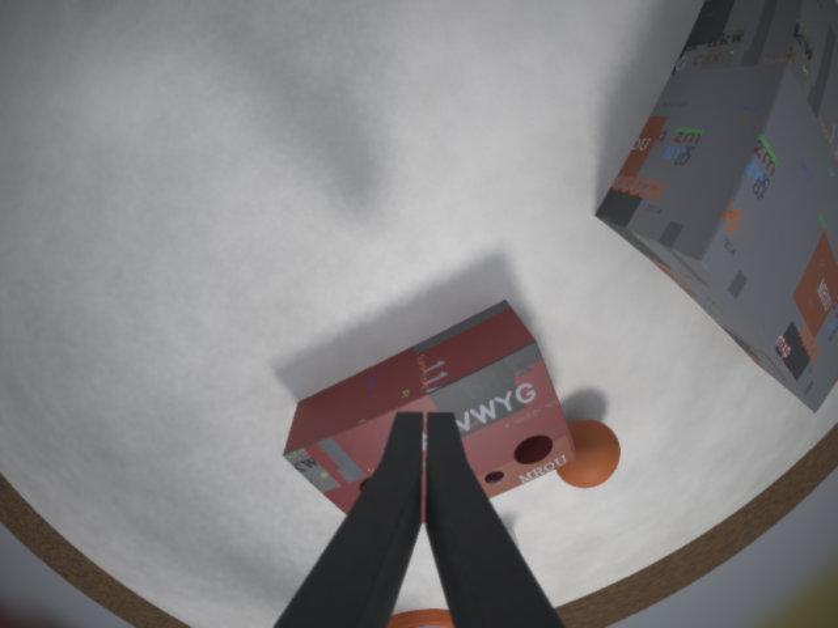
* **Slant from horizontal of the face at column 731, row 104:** 90°
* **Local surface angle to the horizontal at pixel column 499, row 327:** 90°
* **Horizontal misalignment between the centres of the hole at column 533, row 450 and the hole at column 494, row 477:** 2.4 centimetres
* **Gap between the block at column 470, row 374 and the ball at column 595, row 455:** 0.9 centimetres
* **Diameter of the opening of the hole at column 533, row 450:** 2.0 centimetres
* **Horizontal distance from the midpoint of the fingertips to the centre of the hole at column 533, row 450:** 7.8 centimetres
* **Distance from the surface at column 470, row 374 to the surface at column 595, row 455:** 10.2 centimetres
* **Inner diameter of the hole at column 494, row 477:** 1.0 centimetres
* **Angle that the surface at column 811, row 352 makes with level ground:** 0°
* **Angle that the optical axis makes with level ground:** 65°
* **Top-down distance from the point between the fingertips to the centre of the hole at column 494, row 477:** 8.1 centimetres
